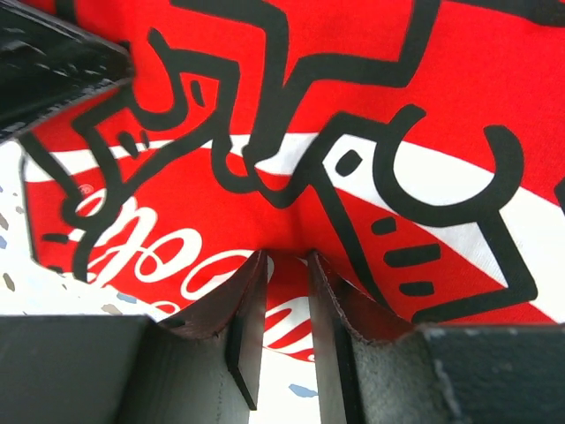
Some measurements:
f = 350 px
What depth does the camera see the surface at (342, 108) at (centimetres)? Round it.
11 centimetres
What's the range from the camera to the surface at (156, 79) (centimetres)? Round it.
13 centimetres
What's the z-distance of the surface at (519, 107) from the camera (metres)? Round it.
0.10 metres
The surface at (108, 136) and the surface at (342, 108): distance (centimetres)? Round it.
10 centimetres
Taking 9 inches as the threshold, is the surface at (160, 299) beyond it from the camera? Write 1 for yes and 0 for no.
0
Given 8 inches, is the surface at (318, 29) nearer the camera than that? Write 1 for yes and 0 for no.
1
